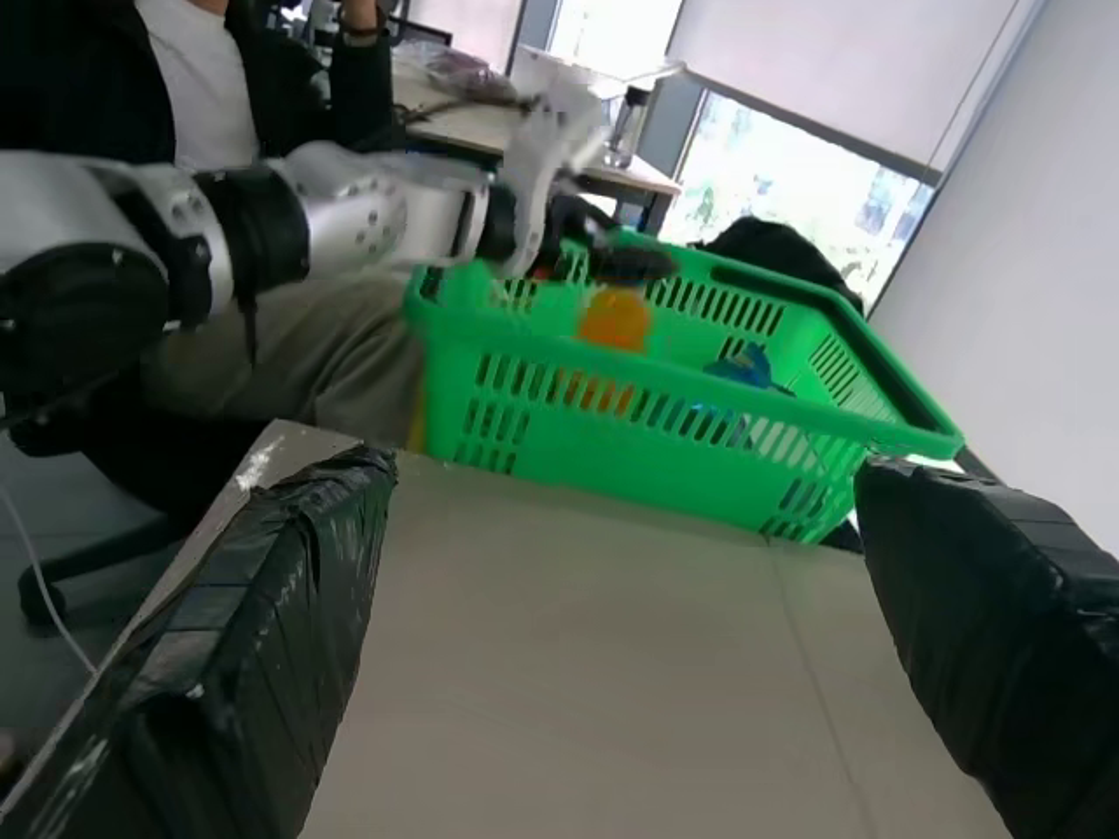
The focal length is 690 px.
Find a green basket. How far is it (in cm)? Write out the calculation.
Location: (689, 441)
Edge pixels: (407, 317), (961, 445)
Size in the image = √((961 - 407)² + (445 - 317)²) = 569 px
True size ≈ 38.6 cm
Distance = focal length · true size / size in the image = 690 · 38.6 / 569 = 46.8 cm
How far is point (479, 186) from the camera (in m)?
0.403
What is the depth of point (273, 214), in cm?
30.8
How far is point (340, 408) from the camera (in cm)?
66.2
